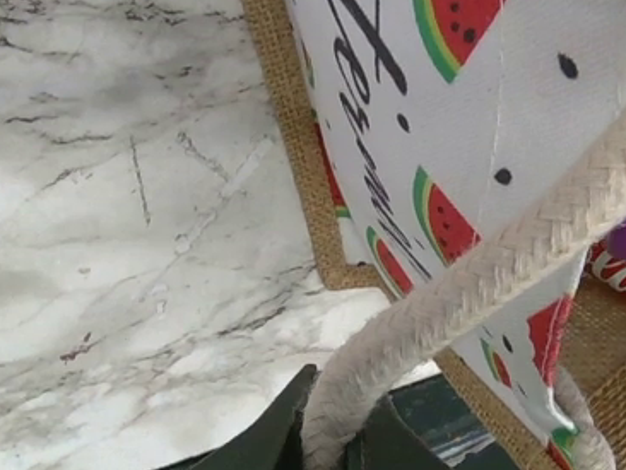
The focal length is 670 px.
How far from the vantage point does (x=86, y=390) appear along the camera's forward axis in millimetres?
260

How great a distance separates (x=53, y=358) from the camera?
0.809 feet

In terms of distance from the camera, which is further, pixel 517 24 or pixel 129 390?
pixel 129 390

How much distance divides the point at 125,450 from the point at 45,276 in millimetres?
93

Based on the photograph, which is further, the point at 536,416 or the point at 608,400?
the point at 608,400

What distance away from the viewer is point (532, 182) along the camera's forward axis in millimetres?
109

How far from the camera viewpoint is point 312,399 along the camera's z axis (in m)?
0.10

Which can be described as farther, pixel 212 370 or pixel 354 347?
pixel 212 370

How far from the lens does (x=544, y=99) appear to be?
0.326 ft

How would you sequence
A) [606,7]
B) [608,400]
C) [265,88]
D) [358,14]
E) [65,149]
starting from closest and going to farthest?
[606,7]
[358,14]
[608,400]
[65,149]
[265,88]

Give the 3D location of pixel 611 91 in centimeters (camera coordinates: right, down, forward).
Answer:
(3.9, -1.9, 8.7)

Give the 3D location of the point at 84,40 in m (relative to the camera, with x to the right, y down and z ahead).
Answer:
(-0.065, -0.056, 0.204)

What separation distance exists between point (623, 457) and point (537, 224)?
126 mm

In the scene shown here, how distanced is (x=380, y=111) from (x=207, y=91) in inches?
3.63

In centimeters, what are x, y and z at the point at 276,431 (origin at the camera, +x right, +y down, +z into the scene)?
(-0.5, 3.0, 9.9)

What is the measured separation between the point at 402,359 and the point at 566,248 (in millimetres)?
27

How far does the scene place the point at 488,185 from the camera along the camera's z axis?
0.12m

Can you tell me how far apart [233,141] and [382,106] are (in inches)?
3.93

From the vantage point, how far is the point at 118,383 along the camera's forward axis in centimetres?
26.5

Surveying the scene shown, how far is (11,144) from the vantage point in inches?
8.18

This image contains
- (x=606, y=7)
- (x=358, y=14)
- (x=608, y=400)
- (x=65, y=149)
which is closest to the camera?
(x=606, y=7)

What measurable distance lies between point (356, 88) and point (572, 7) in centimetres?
7.6

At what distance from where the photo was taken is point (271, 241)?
268 millimetres
